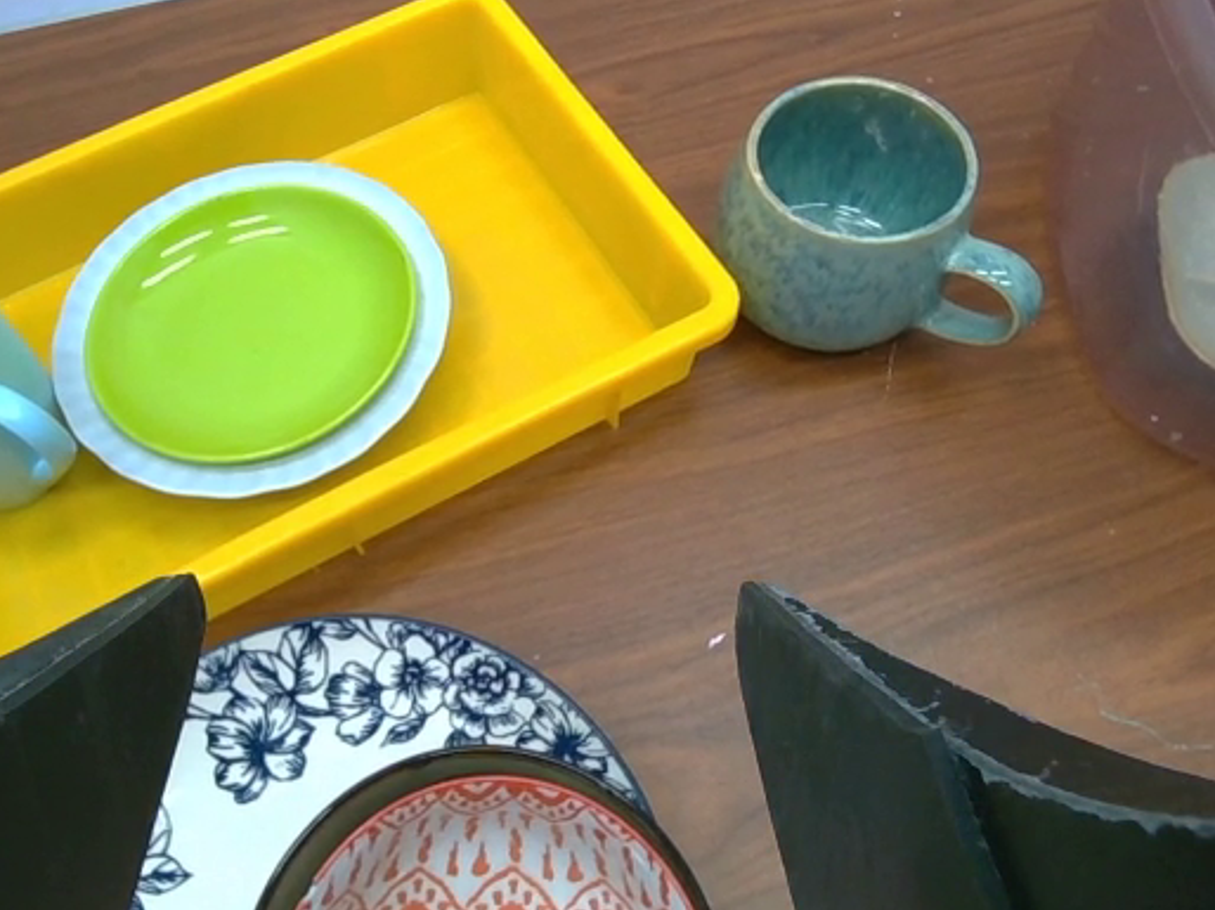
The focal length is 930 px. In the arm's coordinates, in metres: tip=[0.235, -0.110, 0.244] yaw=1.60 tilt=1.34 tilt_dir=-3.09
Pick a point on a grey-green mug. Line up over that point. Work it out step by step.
Grey-green mug: at (849, 187)
Where the gripper would land: (523, 750)
Gap right in the picture: about 0.156 m
Gap up in the picture: about 0.276 m
Picture right, in the arm's axes = (cos(yaw), sin(yaw)) = (cos(1.60), sin(1.60)) = (-0.029, 1.000)
Picture up, in the arm's axes = (-sin(yaw), cos(yaw)) = (-1.000, -0.029)
Move = gap right * picture right + gap up * picture up = 0.156 * (-0.029, 1.000) + 0.276 * (-1.000, -0.029) = (-0.281, 0.148) m
Goal = tip + move = (0.235, -0.110) + (-0.281, 0.148) = (-0.046, 0.038) m
Distance to move = sqrt((-0.281)^2 + 0.148^2) = 0.318 m
Lined up to begin with (within 0.02 m)? 0.318 >= 0.02, so no
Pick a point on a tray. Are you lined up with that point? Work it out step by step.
Tray: at (587, 289)
Where the gripper would land: (523, 750)
Gap right in the picture: about 0.026 m
Gap up in the picture: about 0.236 m
Picture right, in the arm's axes = (cos(yaw), sin(yaw)) = (cos(1.60), sin(1.60)) = (-0.029, 1.000)
Picture up, in the arm's axes = (-sin(yaw), cos(yaw)) = (-1.000, -0.029)
Move = gap right * picture right + gap up * picture up = 0.026 * (-0.029, 1.000) + 0.236 * (-1.000, -0.029) = (-0.237, 0.019) m
Goal = tip + move = (0.235, -0.110) + (-0.237, 0.019) = (-0.002, -0.091) m
Distance to move = sqrt((-0.237)^2 + 0.019^2) = 0.238 m
Lined up (within 0.02 m)? 0.238 >= 0.02, so no
